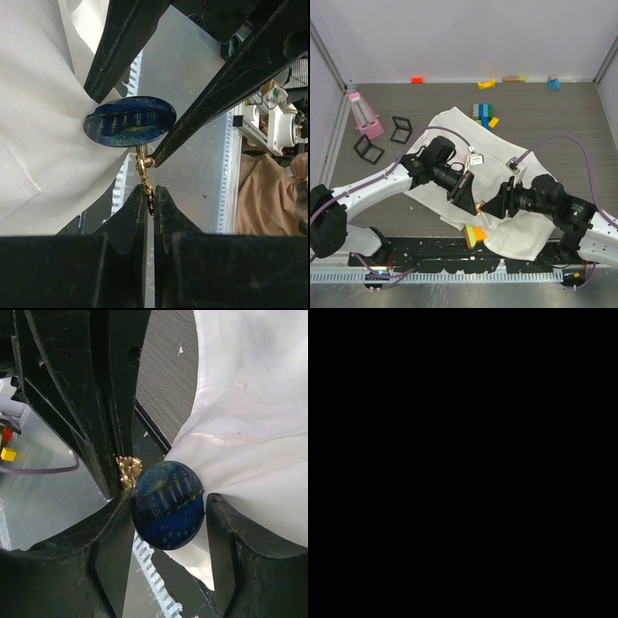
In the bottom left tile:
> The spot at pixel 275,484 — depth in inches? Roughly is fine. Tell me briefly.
It's roughly 5 inches from the lens.
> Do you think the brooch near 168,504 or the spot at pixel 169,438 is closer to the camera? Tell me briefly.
Going with the brooch near 168,504.
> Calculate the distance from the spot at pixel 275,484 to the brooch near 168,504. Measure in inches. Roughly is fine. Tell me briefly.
It comes to 2 inches.
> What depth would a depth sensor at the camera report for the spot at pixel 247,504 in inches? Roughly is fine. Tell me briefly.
Depth: 5 inches.
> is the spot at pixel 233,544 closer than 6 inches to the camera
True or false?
True.
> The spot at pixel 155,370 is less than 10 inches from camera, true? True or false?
False.
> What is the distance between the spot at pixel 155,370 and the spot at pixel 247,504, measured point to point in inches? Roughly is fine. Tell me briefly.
I get 13 inches.
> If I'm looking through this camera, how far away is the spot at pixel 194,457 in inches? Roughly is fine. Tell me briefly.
That's 6 inches.
